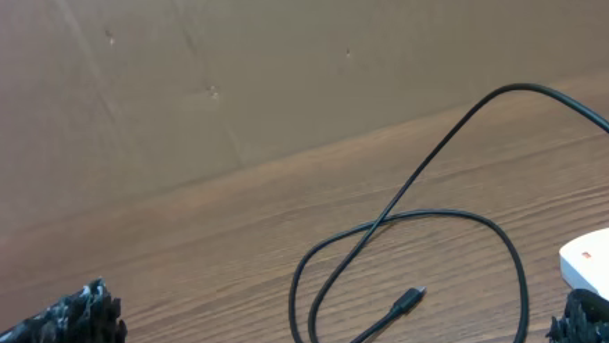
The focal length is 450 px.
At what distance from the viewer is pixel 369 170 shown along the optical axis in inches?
21.25

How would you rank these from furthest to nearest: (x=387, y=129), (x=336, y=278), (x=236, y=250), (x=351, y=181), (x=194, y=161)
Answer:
(x=194, y=161)
(x=387, y=129)
(x=351, y=181)
(x=236, y=250)
(x=336, y=278)

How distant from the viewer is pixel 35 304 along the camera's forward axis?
1.732 ft

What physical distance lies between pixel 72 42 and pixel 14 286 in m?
0.313

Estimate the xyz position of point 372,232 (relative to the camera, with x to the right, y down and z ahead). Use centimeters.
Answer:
(6.5, 5.8, 42.7)

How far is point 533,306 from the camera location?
0.298 meters

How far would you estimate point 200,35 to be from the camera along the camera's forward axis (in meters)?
0.595

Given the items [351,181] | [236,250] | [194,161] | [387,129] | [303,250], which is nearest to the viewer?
[303,250]

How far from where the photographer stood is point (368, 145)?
59.7cm

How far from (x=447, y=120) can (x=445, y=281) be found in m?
0.295

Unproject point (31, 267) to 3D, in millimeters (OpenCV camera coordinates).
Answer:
(-349, 122, 617)

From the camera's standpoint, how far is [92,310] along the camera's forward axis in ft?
0.293

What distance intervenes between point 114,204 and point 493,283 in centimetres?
57.2

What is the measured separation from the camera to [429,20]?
0.568 m

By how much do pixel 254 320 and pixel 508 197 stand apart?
0.251 m

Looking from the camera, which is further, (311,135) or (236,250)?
(311,135)

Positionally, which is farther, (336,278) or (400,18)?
(400,18)

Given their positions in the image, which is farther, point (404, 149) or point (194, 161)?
point (194, 161)

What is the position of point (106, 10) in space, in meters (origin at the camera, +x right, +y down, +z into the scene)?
(-0.253, -0.207, 0.588)

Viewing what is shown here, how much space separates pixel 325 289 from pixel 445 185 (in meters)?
0.169

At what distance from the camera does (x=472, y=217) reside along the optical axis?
0.399 meters

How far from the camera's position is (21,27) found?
60.5cm

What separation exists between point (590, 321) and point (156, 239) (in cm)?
54.3
